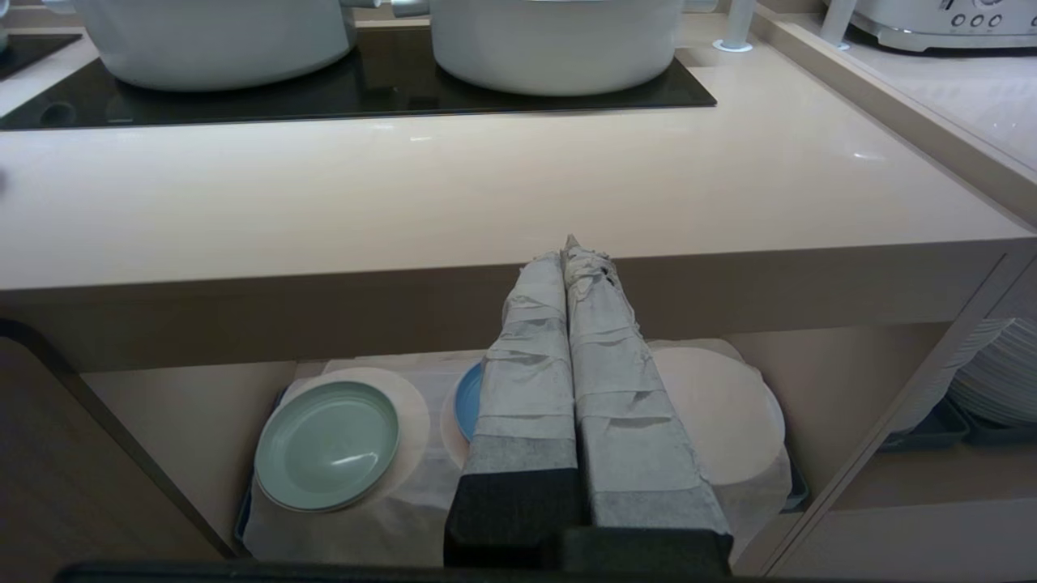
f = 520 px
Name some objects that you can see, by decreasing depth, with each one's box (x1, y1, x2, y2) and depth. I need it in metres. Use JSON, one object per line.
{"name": "dark plastic tray", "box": [955, 405, 1037, 447], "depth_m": 0.812}
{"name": "dark plastic tray", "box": [879, 398, 970, 452], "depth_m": 0.806}
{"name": "white plate stack", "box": [950, 319, 1037, 427], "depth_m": 0.790}
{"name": "white round plate", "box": [653, 347, 785, 485], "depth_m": 0.754}
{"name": "green plate", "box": [255, 381, 399, 512], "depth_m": 0.722}
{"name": "dark plastic tray", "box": [781, 455, 809, 513], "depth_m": 0.716}
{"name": "black induction cooktop", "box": [0, 28, 716, 130], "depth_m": 0.660}
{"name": "white plate stack", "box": [892, 319, 1013, 433], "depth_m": 0.652}
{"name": "white cooking pot", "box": [44, 0, 381, 91], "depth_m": 0.561}
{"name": "white cooking pot", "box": [394, 0, 685, 96], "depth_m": 0.548}

